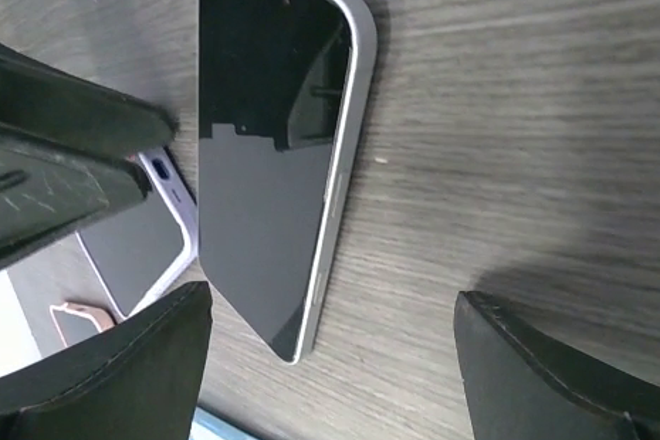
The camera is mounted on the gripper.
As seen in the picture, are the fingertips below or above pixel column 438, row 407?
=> above
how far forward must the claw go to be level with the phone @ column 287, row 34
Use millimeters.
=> 55
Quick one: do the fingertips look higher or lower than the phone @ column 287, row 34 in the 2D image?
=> lower
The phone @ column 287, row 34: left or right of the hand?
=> left
